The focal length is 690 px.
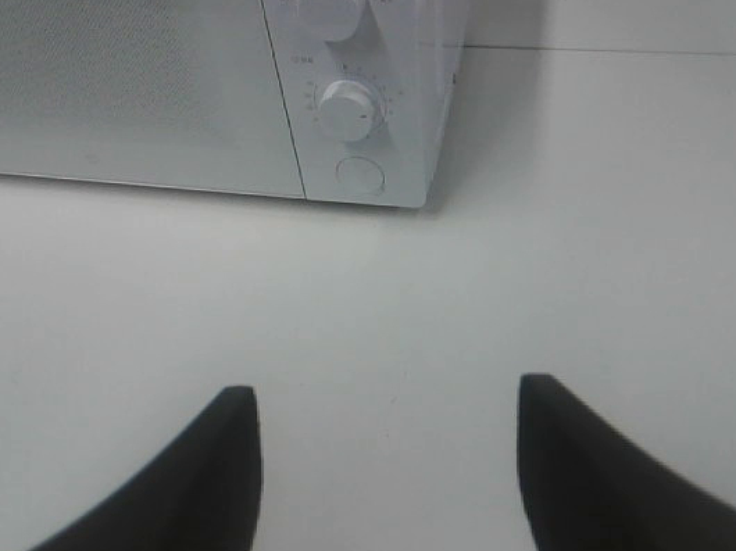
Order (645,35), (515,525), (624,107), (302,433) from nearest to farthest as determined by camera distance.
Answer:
1. (515,525)
2. (302,433)
3. (624,107)
4. (645,35)

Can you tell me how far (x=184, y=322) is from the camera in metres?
0.482

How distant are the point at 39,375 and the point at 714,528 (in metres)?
0.467

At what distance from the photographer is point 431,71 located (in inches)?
18.66

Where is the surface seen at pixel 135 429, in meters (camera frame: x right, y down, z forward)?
(-0.141, 0.093, 0.431)

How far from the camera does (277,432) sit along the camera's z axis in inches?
16.54

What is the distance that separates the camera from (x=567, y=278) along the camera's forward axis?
1.572 feet

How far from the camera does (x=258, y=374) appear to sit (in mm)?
449

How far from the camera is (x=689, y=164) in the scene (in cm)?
54.6

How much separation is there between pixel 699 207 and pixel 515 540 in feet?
0.958

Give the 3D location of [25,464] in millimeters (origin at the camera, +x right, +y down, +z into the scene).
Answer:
(-203, 112, 424)

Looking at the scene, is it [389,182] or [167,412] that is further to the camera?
[389,182]

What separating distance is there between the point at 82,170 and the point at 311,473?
12.45 inches

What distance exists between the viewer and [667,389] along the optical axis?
16.40 inches

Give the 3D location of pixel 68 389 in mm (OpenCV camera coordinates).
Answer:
(-192, 73, 455)

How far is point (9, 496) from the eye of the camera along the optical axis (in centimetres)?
41.2

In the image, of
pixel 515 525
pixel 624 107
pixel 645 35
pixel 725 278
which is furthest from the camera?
pixel 645 35

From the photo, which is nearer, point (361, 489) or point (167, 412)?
point (361, 489)

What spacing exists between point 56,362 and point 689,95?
55.0cm

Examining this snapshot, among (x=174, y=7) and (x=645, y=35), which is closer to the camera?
(x=174, y=7)

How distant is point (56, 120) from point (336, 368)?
0.925 feet

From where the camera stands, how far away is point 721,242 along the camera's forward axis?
489mm

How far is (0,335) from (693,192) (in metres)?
0.512
